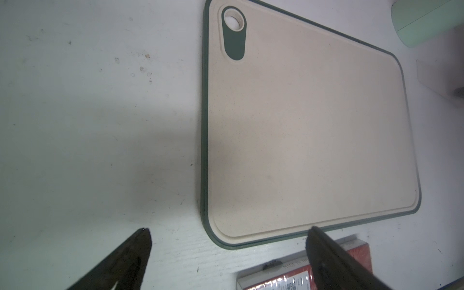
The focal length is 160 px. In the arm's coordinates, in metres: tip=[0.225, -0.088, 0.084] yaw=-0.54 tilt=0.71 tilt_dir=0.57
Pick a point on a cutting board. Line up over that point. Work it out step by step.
Cutting board: at (308, 158)
Going straight down, the gripper lands at: (203, 207)
Offset right in the image ≈ 0.139 m
Offset up in the image ≈ 0.048 m
Image right, in the arm's axes = (cos(yaw), sin(yaw)) = (cos(-0.54), sin(-0.54)) = (0.858, -0.514)
Image up, in the arm's axes = (-sin(yaw), cos(yaw)) = (0.514, 0.858)
Move = offset right × image right + offset up × image up = 0.139 × (0.858, -0.514) + 0.048 × (0.514, 0.858) = (0.144, -0.030) m
Target = tip + move = (0.225, -0.088) + (0.144, -0.030) = (0.369, -0.118) m
Distance to move = √(0.144² + (-0.030)²) = 0.147 m
Lined up before the move (within 0.02 m)? 0.147 ≥ 0.02, so no
